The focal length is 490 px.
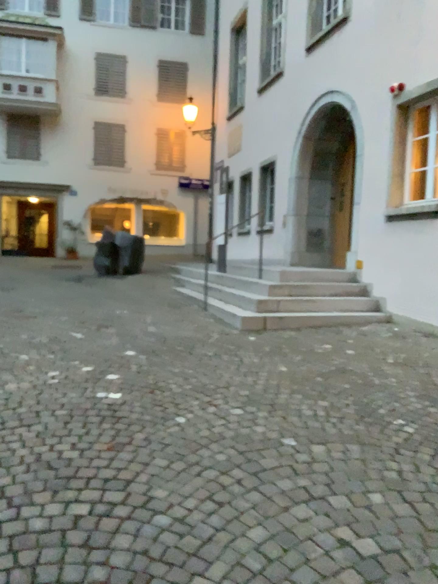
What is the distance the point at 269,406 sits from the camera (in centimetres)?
349

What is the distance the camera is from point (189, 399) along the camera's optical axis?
3.59 metres

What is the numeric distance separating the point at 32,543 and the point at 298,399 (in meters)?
2.13

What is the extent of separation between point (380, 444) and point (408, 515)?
2.30ft

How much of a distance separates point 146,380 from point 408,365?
2.37 metres

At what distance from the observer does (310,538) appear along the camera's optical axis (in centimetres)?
208

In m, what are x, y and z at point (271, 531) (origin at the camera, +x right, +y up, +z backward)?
(0.23, -1.06, -2.12)

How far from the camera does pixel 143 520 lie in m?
2.18

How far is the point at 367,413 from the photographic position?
3.40 m

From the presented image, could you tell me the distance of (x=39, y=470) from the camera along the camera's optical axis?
2561 mm

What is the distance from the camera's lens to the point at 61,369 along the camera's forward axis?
4.15 meters

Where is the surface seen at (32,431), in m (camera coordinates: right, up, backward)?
(-1.14, -0.89, -3.01)

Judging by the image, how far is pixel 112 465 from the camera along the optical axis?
8.60 ft

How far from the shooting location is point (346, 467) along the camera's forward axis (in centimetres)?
265

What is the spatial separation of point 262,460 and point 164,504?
65 cm

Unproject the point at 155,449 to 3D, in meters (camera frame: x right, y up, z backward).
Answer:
(-0.36, -0.94, -2.81)
